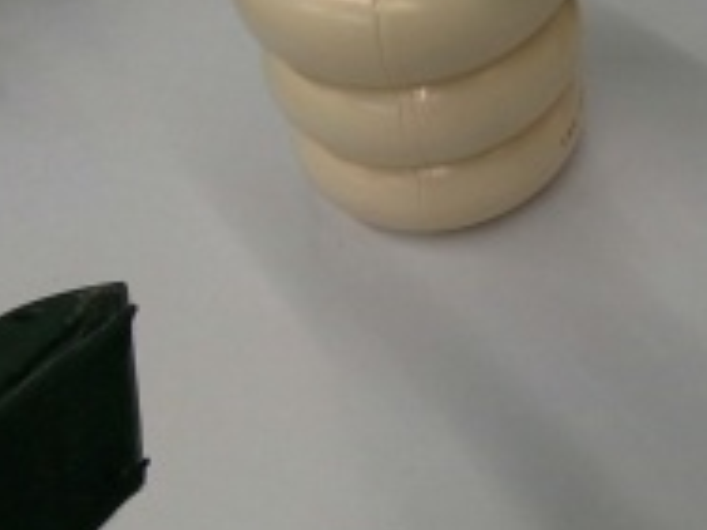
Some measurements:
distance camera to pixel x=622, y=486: 21.3 centimetres
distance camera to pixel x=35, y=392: 7.3 centimetres
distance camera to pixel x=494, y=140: 24.0 centimetres
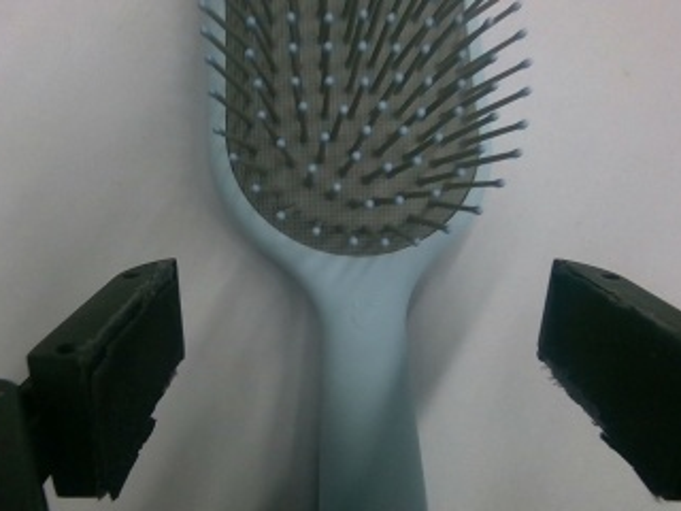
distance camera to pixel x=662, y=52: 15.1 centimetres
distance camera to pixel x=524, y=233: 13.7 centimetres
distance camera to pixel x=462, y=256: 13.3 centimetres
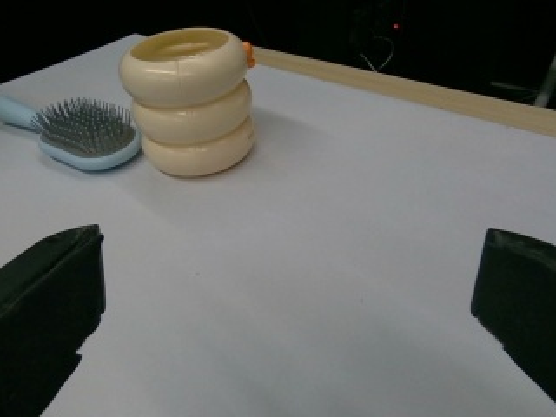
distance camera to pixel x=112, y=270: 25.1 centimetres
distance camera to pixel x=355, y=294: 22.6 centimetres
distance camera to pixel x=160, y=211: 29.3 centimetres
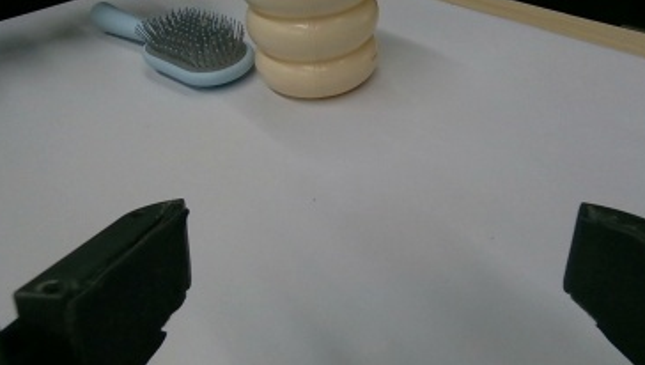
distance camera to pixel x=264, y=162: 26.5 centimetres
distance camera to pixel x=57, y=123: 32.7 centimetres
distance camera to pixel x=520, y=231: 20.3 centimetres
